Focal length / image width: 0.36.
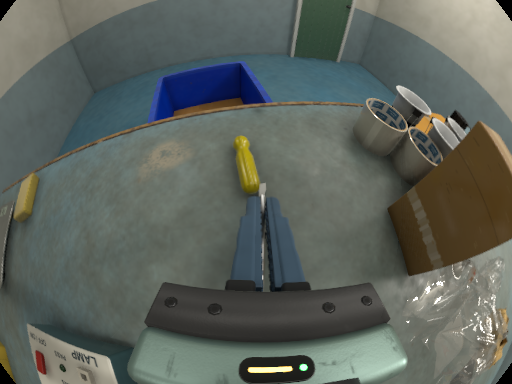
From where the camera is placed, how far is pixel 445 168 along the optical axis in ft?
0.362

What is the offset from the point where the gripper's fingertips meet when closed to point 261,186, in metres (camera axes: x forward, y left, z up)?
(0.013, 0.001, 0.017)

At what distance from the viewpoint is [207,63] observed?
79.51 inches

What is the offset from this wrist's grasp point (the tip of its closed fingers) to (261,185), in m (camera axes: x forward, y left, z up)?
(0.014, 0.001, 0.018)

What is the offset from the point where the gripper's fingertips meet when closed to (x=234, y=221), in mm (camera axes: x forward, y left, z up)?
(28, 29, -20)

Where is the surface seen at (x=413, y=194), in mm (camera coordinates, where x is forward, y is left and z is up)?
(159, -180, -3)

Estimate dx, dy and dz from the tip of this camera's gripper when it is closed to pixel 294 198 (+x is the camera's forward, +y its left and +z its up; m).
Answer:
(0.045, -0.039, 0.004)

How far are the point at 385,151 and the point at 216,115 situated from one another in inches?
11.20

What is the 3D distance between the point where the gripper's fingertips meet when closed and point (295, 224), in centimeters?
5.3

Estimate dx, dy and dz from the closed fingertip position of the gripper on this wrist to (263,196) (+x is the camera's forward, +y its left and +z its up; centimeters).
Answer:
(0.5, -0.1, 0.8)

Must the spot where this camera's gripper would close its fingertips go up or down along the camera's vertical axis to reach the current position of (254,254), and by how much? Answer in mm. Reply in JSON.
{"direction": "down", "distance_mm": 20}

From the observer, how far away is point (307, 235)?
19.1 cm

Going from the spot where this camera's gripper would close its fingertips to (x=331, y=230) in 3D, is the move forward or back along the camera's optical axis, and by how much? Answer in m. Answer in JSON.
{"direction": "forward", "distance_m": 0.026}

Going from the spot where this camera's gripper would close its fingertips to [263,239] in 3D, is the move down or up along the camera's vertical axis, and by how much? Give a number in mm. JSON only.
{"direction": "down", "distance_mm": 28}

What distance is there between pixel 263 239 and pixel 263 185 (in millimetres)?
54

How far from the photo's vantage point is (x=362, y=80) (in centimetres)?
206.0

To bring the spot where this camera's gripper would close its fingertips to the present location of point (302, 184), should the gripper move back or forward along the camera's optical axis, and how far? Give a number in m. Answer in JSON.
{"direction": "forward", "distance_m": 0.054}

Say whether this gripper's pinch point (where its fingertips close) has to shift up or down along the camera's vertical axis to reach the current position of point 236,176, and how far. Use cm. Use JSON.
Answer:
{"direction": "up", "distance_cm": 3.1}

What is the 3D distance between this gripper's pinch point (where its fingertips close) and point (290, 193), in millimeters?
60
